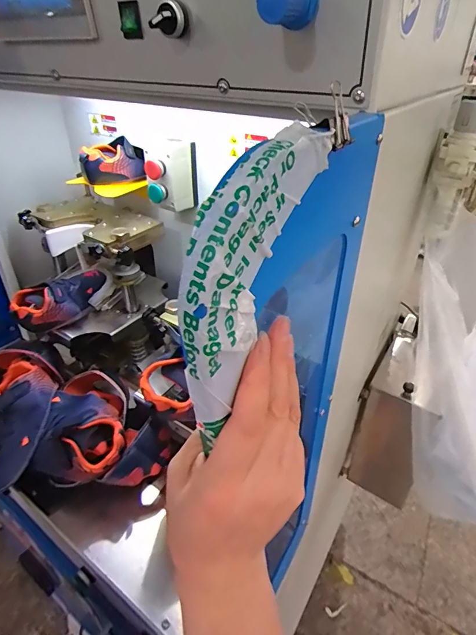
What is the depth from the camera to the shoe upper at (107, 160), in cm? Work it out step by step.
Edge pixels: (78, 160), (144, 160)
Actual span across the view ≈ 13.5 cm
Span in the image = 144 - 78 = 66 px
Focal length ≈ 370 px
Depth = focal length · actual span / span in the image = 370 · 13.5 / 66 = 75.7 cm
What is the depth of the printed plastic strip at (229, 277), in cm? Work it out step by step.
Edge pixels: (330, 131), (204, 449)
Actual span across the view ≈ 17.3 cm
Span in the image = √((330 - 204)² + (449 - 131)²) = 342 px
Depth = focal length · actual span / span in the image = 370 · 17.3 / 342 = 18.7 cm
